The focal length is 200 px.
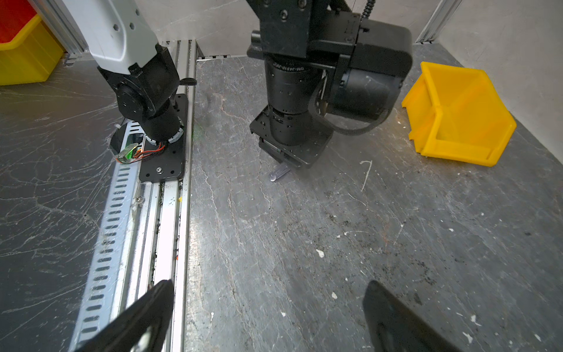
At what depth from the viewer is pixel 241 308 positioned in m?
0.254

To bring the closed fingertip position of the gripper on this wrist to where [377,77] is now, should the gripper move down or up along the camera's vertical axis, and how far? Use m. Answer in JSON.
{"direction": "up", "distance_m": 0.120}

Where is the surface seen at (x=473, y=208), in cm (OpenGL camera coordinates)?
(33.7, -5.3, -32.9)

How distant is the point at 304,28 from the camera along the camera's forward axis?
0.137 meters

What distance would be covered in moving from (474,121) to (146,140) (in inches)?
24.12

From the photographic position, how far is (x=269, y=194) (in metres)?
0.330

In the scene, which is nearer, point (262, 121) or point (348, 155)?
point (262, 121)

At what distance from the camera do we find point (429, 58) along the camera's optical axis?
21.15 inches

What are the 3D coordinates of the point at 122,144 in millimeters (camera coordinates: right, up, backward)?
(-277, 52, -366)

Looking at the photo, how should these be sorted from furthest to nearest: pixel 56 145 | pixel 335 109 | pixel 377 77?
1. pixel 56 145
2. pixel 335 109
3. pixel 377 77

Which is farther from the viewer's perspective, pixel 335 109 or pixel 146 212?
pixel 146 212

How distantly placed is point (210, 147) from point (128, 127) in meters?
0.170

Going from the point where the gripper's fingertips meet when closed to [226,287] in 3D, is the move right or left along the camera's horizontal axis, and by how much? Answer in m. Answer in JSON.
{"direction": "left", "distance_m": 0.059}

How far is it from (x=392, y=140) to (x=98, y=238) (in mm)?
529

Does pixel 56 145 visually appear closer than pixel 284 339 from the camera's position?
No

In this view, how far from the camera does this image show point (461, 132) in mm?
392

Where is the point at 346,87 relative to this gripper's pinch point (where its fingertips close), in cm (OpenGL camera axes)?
(6.2, 11.7, -6.7)

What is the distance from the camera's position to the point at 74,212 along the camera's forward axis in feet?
1.006

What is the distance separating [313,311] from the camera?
25.4 centimetres

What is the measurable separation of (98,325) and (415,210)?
47.1cm

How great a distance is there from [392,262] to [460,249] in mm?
112

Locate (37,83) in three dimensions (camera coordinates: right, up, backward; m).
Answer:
(-0.528, 0.193, -0.444)

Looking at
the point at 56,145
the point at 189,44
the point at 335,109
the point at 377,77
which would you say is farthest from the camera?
the point at 189,44

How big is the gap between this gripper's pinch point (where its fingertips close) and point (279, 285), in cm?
19.6

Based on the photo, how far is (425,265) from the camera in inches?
11.19

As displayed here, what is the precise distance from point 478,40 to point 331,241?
64.7 cm

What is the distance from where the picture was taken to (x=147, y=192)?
327mm
